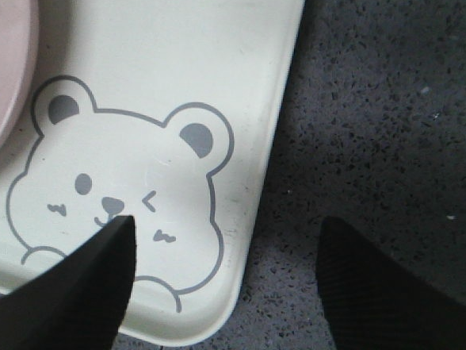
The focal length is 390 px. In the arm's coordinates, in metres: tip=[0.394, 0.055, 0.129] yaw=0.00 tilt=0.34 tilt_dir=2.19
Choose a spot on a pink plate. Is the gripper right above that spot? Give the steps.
Pink plate: at (6, 2)
Spot straight below the gripper: (252, 204)
Gap right in the picture ≈ -0.128 m
Gap up in the picture ≈ 0.093 m
Picture right, in the arm's axes = (cos(yaw), sin(yaw)) = (cos(0.00), sin(0.00)) = (1.000, 0.000)
Picture up, in the arm's axes = (-sin(yaw), cos(yaw)) = (0.000, 1.000)
Move = gap right · picture right + gap up · picture up = -0.128 · (1.000, 0.000) + 0.093 · (0.000, 1.000) = (-0.128, 0.093) m
Goal = tip + move = (0.394, 0.055) + (-0.128, 0.093) = (0.266, 0.148) m
Distance to move = √((-0.128)² + 0.093²) = 0.158 m
Lined up (within 0.02 m)? 0.158 ≥ 0.02, so no
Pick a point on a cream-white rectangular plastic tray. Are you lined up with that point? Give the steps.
Cream-white rectangular plastic tray: at (147, 120)
Spot straight below the gripper: (252, 204)
Gap right in the picture ≈ -0.054 m
Gap up in the picture ≈ 0.036 m
Picture right, in the arm's axes = (cos(yaw), sin(yaw)) = (cos(0.00), sin(0.00)) = (1.000, 0.000)
Picture up, in the arm's axes = (-sin(yaw), cos(yaw)) = (0.000, 1.000)
Move = gap right · picture right + gap up · picture up = -0.054 · (1.000, 0.000) + 0.036 · (0.000, 1.000) = (-0.054, 0.036) m
Goal = tip + move = (0.394, 0.055) + (-0.054, 0.036) = (0.340, 0.091) m
Distance to move = √((-0.054)² + 0.036²) = 0.065 m
Lined up (within 0.02 m)? 0.065 ≥ 0.02, so no
